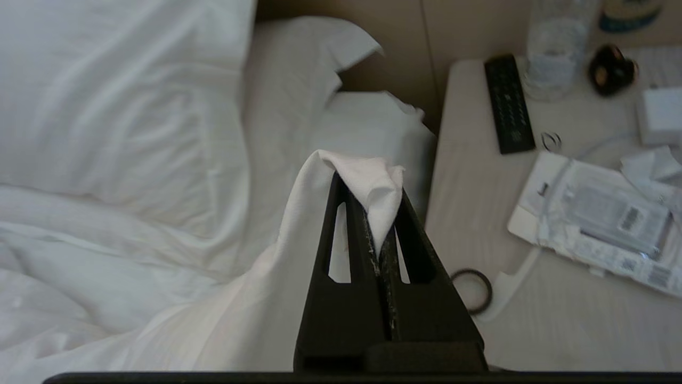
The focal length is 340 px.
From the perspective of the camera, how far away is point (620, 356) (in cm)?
37.5

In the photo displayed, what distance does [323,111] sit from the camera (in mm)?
556

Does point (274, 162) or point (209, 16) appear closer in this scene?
point (209, 16)

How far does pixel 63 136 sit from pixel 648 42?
2.635ft

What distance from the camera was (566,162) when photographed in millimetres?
472

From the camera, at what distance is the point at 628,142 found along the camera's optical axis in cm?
46.0

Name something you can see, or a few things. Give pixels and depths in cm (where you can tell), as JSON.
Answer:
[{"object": "nightstand", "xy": [479, 213], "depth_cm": 49.0}, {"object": "plastic packet", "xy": [601, 213], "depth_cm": 42.3}, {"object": "dark ring", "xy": [471, 290]}, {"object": "water bottle", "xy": [557, 47]}, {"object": "remote", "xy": [509, 103], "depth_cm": 54.1}, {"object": "duvet", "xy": [256, 298]}]

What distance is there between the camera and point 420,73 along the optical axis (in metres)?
0.667

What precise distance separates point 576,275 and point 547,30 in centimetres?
32.3

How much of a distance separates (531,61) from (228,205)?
18.62 inches

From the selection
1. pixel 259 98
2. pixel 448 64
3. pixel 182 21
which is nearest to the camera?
pixel 182 21

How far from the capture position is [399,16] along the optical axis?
56.3 cm

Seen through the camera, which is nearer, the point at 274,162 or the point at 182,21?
the point at 182,21

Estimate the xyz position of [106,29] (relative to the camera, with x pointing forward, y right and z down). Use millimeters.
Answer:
(342, -239, -166)

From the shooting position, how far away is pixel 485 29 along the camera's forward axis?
0.559 m

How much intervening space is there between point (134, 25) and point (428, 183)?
0.461 m

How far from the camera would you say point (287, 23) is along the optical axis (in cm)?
52.8

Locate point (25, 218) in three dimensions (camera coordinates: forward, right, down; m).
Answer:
(0.549, -0.513, 0.040)
